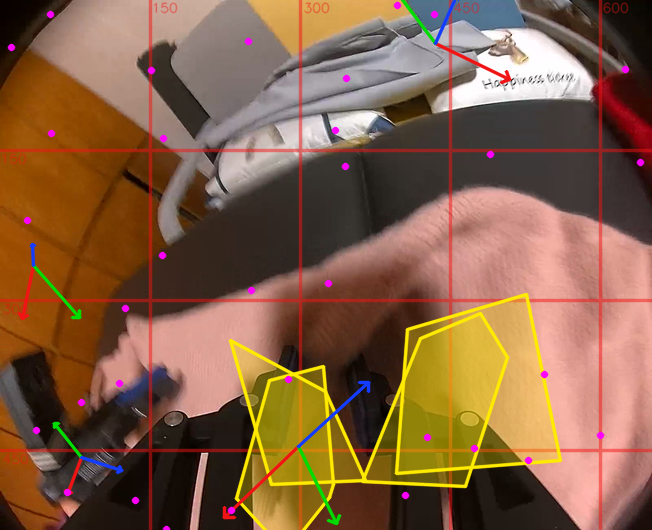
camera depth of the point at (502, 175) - 0.118 meters
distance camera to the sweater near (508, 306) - 0.087 meters
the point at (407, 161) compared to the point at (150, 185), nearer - the point at (407, 161)
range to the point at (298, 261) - 0.177 meters
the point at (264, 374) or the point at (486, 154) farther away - the point at (486, 154)
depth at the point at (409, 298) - 0.110 meters
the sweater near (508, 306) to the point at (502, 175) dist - 0.090 meters
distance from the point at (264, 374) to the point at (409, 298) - 0.071 meters
